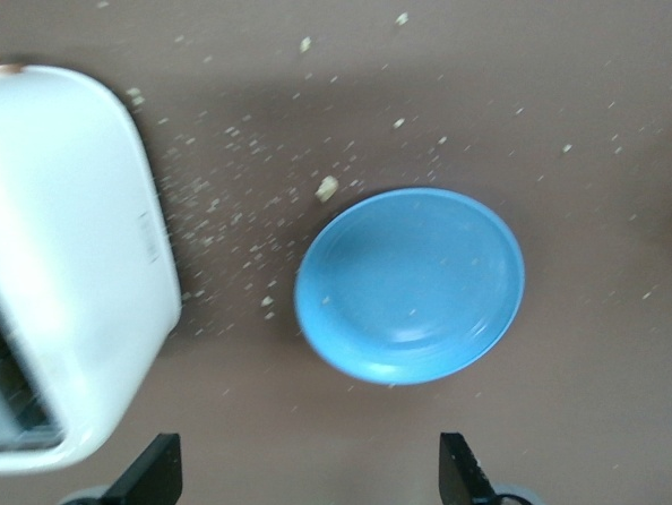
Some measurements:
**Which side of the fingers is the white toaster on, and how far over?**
left: 13 centimetres

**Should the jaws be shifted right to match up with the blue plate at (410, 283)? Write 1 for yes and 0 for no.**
1

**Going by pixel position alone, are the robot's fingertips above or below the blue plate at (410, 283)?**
below

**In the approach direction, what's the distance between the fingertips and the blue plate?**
24 centimetres

